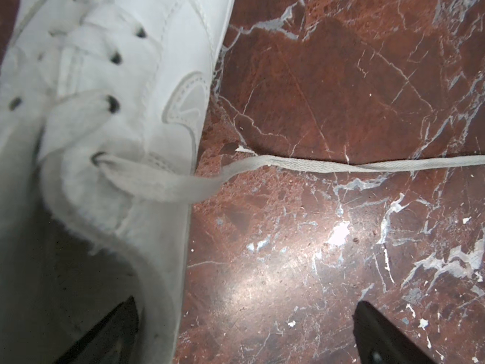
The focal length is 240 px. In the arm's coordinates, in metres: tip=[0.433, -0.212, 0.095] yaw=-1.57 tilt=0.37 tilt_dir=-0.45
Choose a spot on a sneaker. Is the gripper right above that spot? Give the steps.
Sneaker: at (106, 70)
Spot straight below the gripper: (222, 236)
Gap right in the image ~ -0.044 m
Gap up in the image ~ 0.084 m
Image right, in the arm's axes = (cos(yaw), sin(yaw)) = (cos(-1.57), sin(-1.57)) = (0.001, -1.000)
Image up, in the arm's axes = (-sin(yaw), cos(yaw)) = (1.000, 0.001)
Move = gap right * image right + gap up * image up = -0.044 * (0.001, -1.000) + 0.084 * (1.000, 0.001) = (0.084, 0.044) m
Target = tip + move = (0.433, -0.212) + (0.084, 0.044) = (0.517, -0.168) m
Distance to move = sqrt(0.084**2 + 0.044**2) = 0.095 m
Lined up (within 0.02 m)? 0.095 >= 0.02, so no
